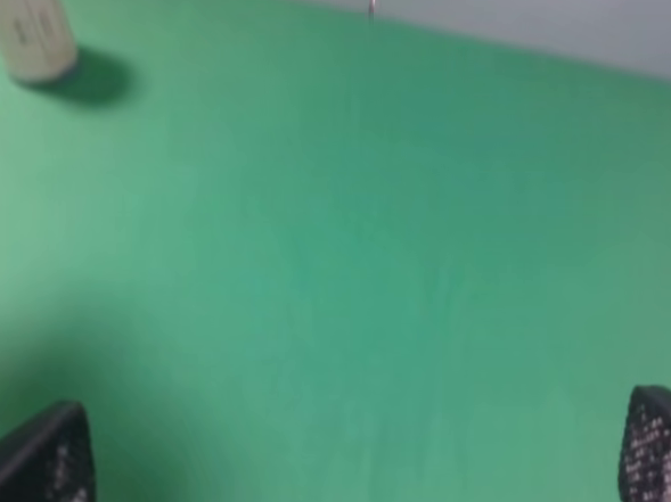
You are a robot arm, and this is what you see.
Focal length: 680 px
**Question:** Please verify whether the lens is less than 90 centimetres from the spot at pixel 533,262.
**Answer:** yep

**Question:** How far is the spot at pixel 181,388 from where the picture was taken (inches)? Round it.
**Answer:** 18 inches

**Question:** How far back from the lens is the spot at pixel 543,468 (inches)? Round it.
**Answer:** 17 inches

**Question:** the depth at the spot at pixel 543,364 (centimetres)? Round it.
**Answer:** 48 centimetres

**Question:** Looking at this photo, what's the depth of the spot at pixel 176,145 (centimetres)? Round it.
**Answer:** 57 centimetres

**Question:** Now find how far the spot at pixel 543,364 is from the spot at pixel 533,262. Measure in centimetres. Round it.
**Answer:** 9 centimetres

